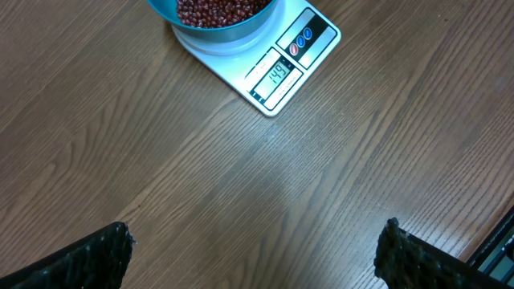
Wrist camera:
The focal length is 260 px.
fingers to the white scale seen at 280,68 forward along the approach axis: 28.1 centimetres
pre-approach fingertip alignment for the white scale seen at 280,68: 2.9 centimetres to the right / 1.2 centimetres up
